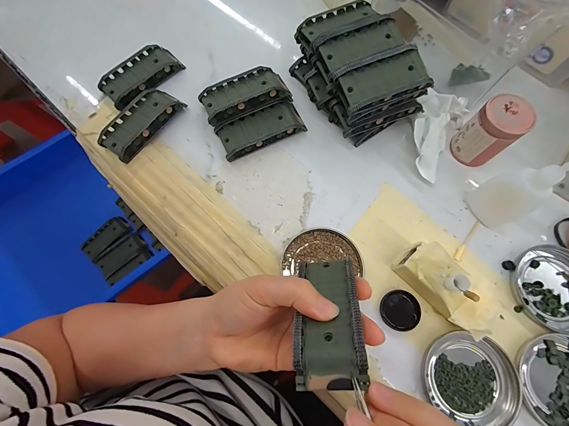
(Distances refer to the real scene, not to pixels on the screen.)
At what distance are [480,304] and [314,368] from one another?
0.162 metres

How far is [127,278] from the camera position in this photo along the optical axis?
50.2cm

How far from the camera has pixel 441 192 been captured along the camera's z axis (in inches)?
12.03

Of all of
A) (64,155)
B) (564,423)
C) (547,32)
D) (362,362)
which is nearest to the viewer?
(362,362)

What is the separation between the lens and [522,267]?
27.5 cm

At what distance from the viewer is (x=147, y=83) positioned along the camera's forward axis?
0.340 m

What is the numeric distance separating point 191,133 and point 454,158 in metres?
0.303

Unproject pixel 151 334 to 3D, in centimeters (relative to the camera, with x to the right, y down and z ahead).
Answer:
(-11.2, 10.2, 23.6)

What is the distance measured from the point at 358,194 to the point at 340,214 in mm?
32

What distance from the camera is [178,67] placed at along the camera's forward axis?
1.159ft

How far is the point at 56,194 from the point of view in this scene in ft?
2.148

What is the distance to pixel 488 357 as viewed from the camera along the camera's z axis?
0.251 meters

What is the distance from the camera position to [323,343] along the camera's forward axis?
6.83 inches

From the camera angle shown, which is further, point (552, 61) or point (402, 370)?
point (552, 61)

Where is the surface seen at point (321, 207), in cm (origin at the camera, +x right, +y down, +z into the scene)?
(4.0, -0.5, 30.0)

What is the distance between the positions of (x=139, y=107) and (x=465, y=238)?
15.14 inches

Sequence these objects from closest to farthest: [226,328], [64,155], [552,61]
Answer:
[226,328] < [552,61] < [64,155]

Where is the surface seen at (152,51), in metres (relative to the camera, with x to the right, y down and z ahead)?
(-0.166, -0.204, 0.354)

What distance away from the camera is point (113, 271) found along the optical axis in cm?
56.0

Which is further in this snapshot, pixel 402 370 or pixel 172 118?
pixel 172 118

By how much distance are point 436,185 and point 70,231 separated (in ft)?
2.691

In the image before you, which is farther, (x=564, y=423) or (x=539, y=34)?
(x=539, y=34)

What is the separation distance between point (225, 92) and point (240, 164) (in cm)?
8.6
